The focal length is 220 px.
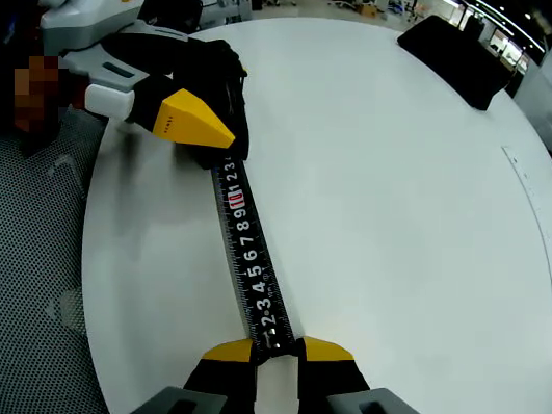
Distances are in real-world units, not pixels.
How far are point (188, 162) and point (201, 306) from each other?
117mm

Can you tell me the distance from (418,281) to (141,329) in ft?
0.674

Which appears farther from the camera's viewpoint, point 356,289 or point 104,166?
point 104,166

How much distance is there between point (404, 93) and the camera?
0.229 metres

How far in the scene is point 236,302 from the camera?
0.423ft

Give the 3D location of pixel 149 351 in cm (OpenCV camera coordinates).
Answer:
(-9.0, 9.8, 11.1)

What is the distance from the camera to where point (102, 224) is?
154mm

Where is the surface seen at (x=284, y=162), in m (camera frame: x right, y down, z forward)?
(0.007, -0.035, 0.173)

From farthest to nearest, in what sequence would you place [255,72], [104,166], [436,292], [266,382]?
[255,72] > [104,166] > [436,292] > [266,382]

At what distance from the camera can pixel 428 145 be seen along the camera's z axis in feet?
0.621

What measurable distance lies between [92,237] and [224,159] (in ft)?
0.468

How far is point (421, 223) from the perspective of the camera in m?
0.151

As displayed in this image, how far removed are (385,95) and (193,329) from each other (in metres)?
0.304

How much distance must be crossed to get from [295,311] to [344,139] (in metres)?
0.147

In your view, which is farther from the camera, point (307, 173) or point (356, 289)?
point (307, 173)

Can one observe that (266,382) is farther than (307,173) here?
No

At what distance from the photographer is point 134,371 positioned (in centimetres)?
10.2

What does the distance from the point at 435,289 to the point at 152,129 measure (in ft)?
0.742

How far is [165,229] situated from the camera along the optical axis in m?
0.151

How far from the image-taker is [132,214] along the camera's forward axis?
15.7 centimetres

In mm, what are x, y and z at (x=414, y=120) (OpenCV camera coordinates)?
(158, -105, 205)

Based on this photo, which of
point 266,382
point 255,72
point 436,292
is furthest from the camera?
point 255,72

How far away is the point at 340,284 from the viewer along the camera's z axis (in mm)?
133
